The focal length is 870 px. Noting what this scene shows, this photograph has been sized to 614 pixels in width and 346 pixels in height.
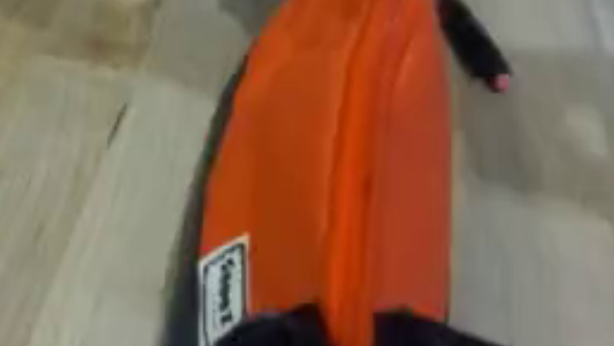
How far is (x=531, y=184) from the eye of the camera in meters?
0.399

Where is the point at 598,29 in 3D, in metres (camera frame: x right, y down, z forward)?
(0.153, -0.075, 0.520)

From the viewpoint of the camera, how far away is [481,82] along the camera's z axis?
1.479ft

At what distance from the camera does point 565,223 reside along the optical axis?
386 millimetres

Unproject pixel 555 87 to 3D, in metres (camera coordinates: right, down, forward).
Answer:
(0.118, -0.040, 0.464)

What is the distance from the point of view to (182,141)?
35.6cm

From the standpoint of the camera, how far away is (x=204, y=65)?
1.310 ft

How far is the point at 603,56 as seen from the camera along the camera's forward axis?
49.9 cm

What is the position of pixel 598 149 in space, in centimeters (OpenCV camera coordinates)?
(13.0, -0.9, 43.3)

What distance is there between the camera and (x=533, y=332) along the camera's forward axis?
334mm

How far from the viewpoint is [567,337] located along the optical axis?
0.337 m

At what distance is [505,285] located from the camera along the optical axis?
34.8 cm
